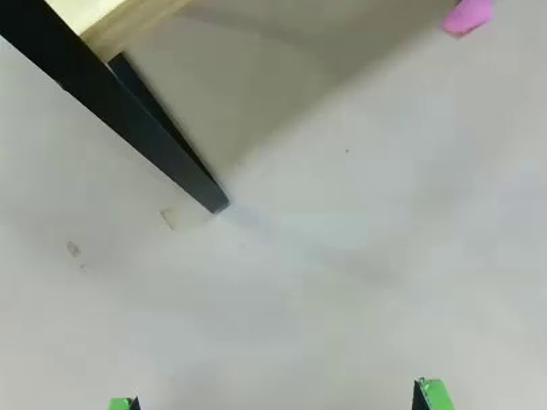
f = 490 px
the surface at 292,344 depth (from camera): 23.4cm
the surface at 92,239 depth (from camera): 26.0cm
camera-to-surface at 472,344 distance: 22.3cm
the surface at 292,344 / the surface at 472,344 distance: 9.0cm
